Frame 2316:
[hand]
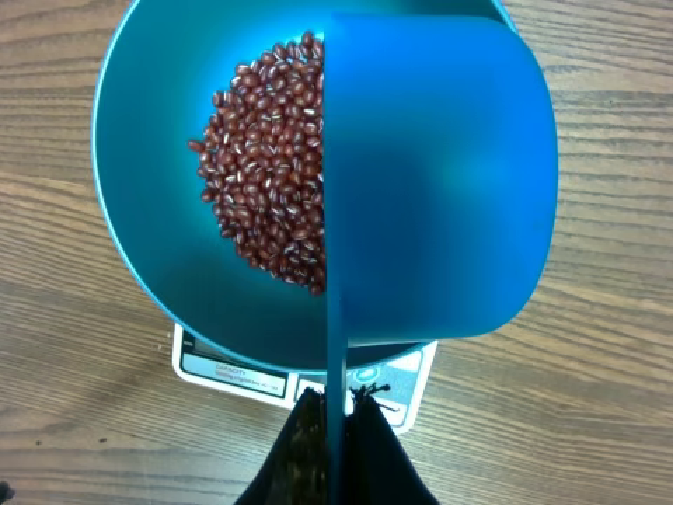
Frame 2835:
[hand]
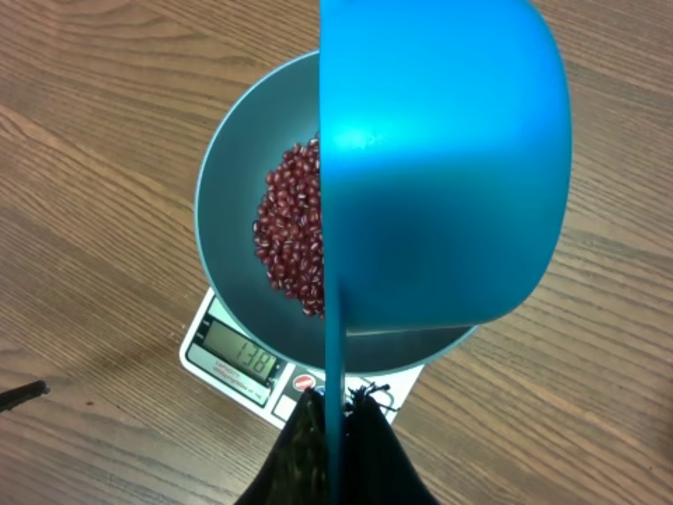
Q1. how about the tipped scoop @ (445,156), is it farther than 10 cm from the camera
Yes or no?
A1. No

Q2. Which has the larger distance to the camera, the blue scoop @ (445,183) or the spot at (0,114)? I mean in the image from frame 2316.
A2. The spot at (0,114)

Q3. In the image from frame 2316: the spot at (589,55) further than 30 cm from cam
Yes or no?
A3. No

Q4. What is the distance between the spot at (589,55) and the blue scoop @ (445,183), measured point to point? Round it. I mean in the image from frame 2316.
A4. Approximately 21 cm

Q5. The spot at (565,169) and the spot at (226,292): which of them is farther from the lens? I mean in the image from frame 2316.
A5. The spot at (565,169)

